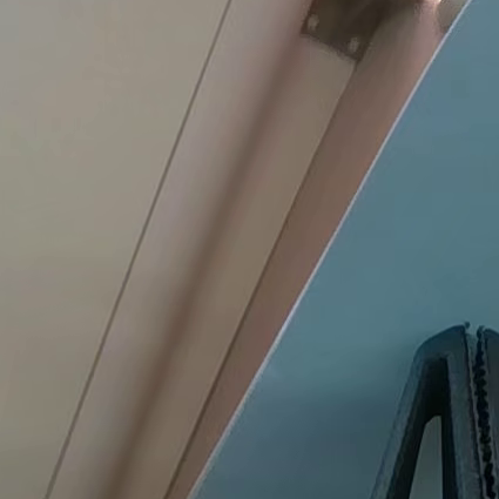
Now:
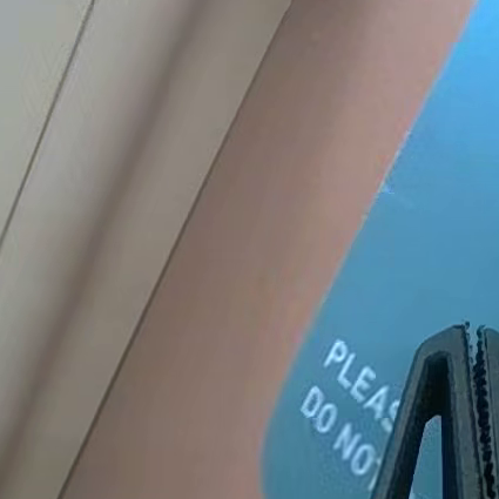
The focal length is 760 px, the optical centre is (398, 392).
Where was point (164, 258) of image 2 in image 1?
[244, 312]
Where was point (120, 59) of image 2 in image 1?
[206, 159]
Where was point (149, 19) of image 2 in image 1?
[228, 127]
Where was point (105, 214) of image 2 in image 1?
[195, 278]
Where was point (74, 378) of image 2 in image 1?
[171, 412]
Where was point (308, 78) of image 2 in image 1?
[353, 164]
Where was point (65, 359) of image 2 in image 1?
[164, 397]
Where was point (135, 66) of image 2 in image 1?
[218, 163]
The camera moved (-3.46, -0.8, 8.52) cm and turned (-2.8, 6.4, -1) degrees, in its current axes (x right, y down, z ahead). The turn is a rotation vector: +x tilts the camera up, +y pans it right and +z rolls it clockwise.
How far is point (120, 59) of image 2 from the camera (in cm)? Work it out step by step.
In image 1: (206, 159)
Lens distortion: small
Without the rotation = (206, 159) rotated by (2.8, -6.4, 1) degrees = (113, 104)
Shift in y = 104 − 59 = 45 px
Pixels from centre = 104 − 392 = -288 px
Depth = (focal length × move down − pixels from centre × move ahead) / shift = (760 × (-0.8) − (-288) × 8.52) / 45 = (-608 − (-2453.76)) / 45 = 1845.76 / 45 = 41.0 cm
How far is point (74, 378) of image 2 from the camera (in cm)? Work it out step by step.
In image 1: (171, 412)
Lens distortion: small
Without the rotation = (171, 412) rotated by (2.8, -6.4, 1) degrees = (75, 370)
Shift in y = 370 − 378 = -8 px, too small to triangulate
Depth by eye ≈ 51.9 cm
